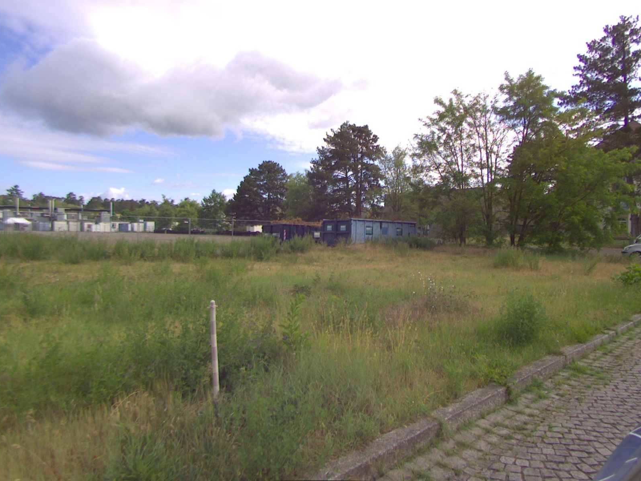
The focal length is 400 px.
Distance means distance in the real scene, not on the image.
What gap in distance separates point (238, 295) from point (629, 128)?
42.5 m

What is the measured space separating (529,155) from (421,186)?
7423 mm

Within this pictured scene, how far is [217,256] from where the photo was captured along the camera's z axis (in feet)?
50.2

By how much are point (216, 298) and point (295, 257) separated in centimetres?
800

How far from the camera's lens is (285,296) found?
8.27 meters

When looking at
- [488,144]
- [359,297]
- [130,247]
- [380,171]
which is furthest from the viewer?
[380,171]

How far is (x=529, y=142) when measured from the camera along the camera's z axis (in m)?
22.4

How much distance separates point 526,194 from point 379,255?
10916 mm

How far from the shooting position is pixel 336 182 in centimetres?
6334

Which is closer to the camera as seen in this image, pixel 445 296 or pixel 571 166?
pixel 445 296

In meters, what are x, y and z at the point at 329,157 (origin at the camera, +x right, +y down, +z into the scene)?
(1.45, -12.73, 63.16)

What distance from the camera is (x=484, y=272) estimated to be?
44.0 ft

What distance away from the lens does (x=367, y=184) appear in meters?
67.0

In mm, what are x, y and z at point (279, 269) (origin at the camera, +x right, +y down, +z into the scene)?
(-1340, 916, 13098)

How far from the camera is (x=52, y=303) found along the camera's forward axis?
20.2 ft

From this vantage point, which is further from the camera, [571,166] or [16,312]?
[571,166]

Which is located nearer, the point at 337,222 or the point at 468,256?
the point at 468,256

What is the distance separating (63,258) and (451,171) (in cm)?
1870

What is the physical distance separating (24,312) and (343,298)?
17.7 ft

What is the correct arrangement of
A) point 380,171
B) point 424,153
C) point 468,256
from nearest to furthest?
point 468,256 → point 424,153 → point 380,171

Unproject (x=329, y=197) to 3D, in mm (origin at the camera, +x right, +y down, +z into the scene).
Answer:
(1350, -6213, 59477)

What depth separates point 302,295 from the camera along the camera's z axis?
28.9ft

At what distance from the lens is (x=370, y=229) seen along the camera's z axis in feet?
78.5
